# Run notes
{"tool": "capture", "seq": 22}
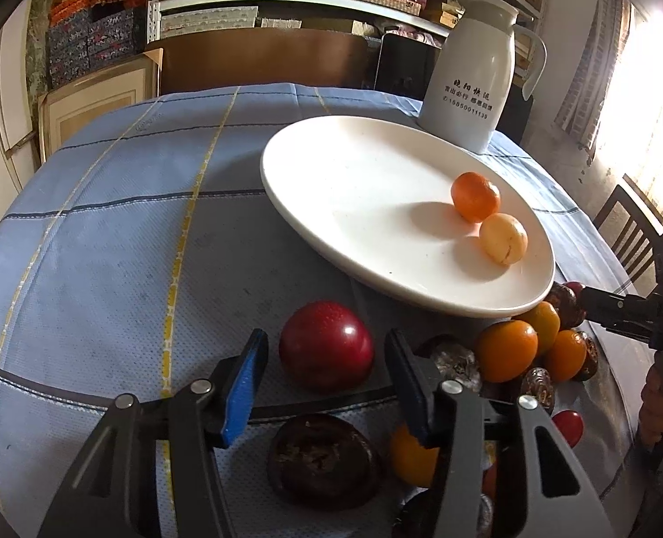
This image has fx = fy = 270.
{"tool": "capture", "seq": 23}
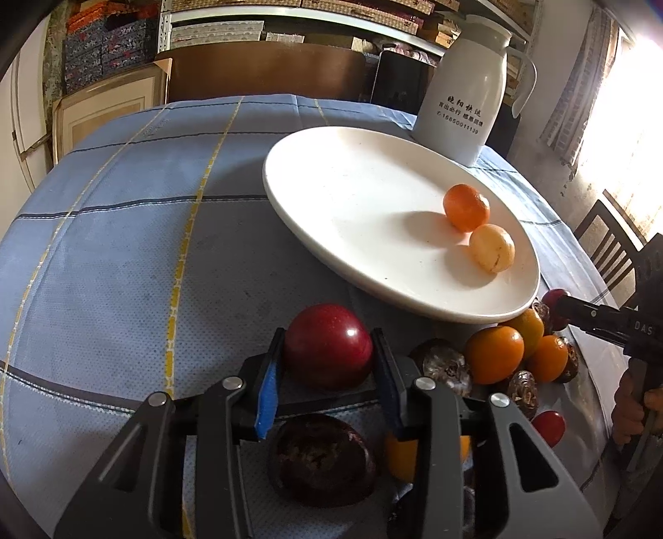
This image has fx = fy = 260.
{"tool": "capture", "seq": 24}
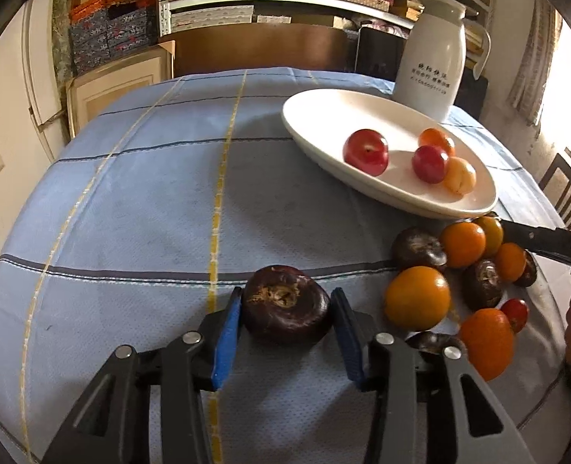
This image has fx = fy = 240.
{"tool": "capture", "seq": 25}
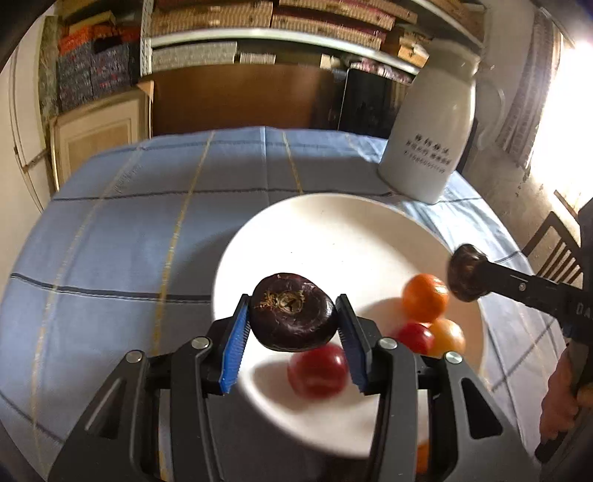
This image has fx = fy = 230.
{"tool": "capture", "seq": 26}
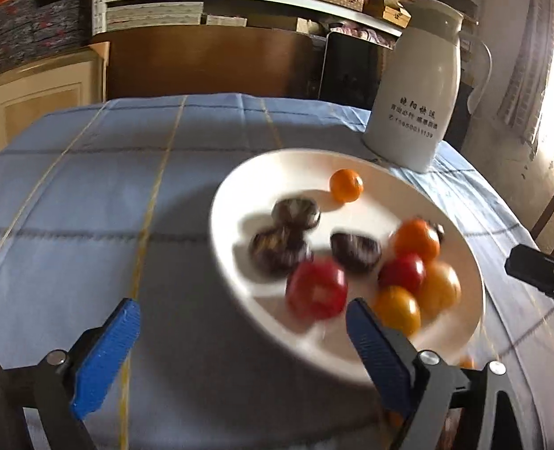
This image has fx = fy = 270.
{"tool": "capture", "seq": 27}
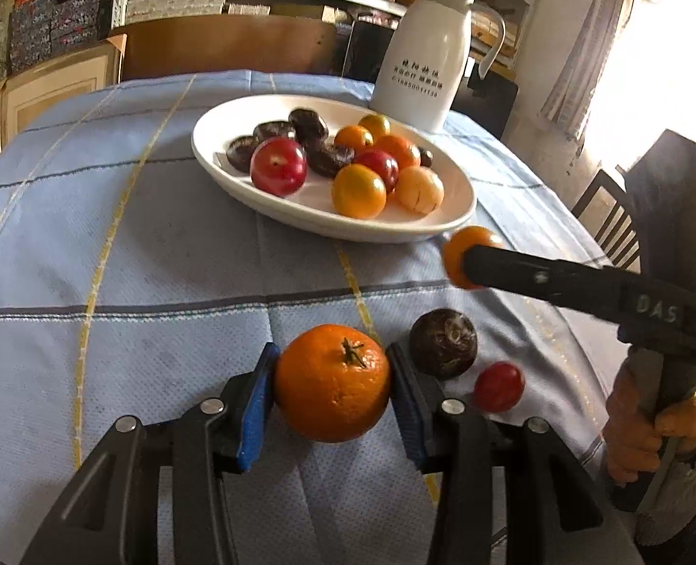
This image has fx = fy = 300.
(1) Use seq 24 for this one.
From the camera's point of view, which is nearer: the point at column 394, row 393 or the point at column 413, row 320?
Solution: point at column 394, row 393
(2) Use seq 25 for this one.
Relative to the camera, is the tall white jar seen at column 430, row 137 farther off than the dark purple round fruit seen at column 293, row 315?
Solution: Yes.
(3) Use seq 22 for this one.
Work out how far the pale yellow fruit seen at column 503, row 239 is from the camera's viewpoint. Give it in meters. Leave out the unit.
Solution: 0.173
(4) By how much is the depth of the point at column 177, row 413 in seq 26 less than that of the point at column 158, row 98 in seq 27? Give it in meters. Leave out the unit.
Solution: 0.205
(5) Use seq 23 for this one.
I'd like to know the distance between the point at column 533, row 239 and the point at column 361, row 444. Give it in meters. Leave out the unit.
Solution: 0.364
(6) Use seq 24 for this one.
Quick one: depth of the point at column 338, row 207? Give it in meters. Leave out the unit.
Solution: 0.182
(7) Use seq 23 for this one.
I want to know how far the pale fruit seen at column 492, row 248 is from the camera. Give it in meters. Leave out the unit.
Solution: 0.172
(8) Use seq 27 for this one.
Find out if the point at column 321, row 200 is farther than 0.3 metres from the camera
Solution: No.
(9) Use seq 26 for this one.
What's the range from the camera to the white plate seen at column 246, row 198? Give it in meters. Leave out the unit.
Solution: 0.239
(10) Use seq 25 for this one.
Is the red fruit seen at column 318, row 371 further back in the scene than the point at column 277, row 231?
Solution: No.
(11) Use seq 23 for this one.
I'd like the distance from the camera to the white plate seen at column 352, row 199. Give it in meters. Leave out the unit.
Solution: 0.214
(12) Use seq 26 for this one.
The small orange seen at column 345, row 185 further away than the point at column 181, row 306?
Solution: Yes.
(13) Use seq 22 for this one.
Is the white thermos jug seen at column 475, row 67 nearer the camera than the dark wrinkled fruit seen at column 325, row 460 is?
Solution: No.
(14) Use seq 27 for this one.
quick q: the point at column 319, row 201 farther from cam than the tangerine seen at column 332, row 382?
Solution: Yes.
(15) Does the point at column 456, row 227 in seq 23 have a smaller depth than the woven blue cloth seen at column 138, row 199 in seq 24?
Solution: No.
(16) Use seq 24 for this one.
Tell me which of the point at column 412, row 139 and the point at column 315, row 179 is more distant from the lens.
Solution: point at column 412, row 139
